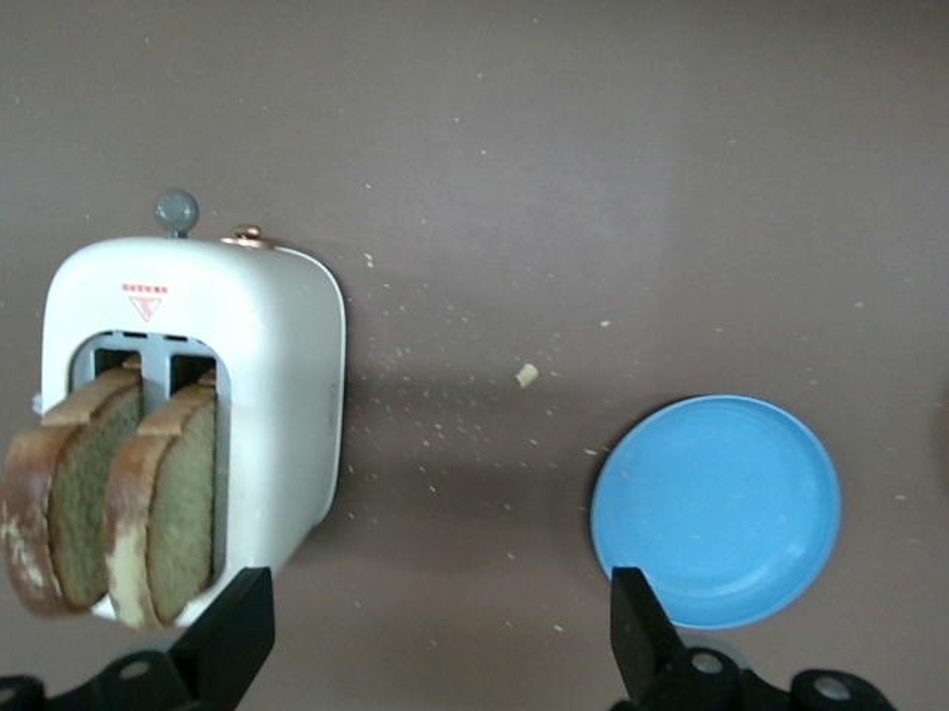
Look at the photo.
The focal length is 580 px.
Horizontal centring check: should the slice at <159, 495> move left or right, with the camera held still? Right
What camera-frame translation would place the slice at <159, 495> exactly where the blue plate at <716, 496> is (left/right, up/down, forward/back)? Right by 0.339 metres / down by 0.053 metres / forward by 0.221 metres
